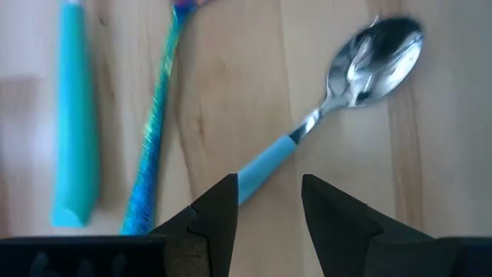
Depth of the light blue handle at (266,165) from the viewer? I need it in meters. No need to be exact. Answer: 0.11
